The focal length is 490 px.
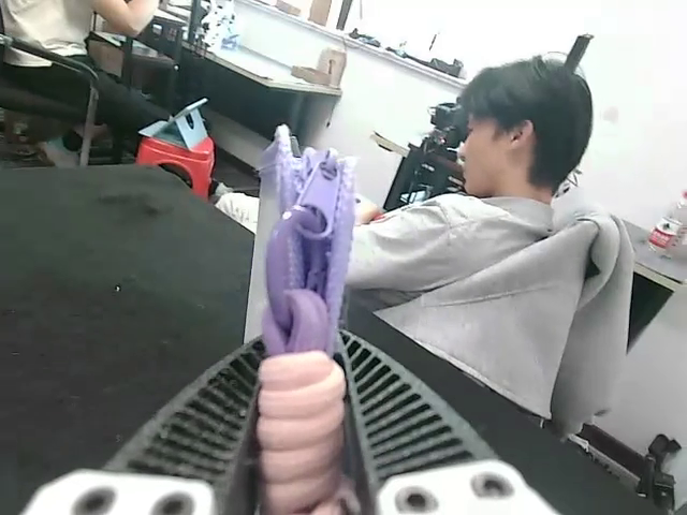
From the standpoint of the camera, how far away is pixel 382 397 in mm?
101

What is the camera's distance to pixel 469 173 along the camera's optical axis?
82.7 cm

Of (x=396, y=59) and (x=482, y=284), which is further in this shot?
(x=396, y=59)

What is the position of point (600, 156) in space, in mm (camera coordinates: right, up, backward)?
(991, 360, -1844)

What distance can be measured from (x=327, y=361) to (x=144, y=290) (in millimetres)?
477

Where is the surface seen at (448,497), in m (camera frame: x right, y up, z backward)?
(0.017, -0.037, -0.075)

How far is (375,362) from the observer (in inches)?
4.48

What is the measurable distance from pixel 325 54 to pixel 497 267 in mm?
2200

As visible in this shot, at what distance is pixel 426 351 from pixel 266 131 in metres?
2.381

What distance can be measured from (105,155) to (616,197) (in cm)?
216.3

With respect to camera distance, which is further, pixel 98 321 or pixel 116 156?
pixel 116 156

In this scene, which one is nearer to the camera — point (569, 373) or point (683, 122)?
point (569, 373)

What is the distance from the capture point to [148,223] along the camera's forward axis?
0.660m

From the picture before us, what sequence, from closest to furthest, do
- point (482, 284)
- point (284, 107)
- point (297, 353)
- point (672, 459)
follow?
point (297, 353) < point (482, 284) < point (672, 459) < point (284, 107)

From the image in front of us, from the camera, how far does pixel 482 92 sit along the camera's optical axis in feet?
2.564

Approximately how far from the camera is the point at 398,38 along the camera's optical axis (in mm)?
2364

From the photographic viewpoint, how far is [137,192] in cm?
73.0

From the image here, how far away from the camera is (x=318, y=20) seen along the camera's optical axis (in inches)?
102.73

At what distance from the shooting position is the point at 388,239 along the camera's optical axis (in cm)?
75.7

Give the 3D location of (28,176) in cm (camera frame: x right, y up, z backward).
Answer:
(-42.5, 10.4, -67.3)

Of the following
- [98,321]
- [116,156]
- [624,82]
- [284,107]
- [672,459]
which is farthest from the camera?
[284,107]

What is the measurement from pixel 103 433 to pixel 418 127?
2226 millimetres
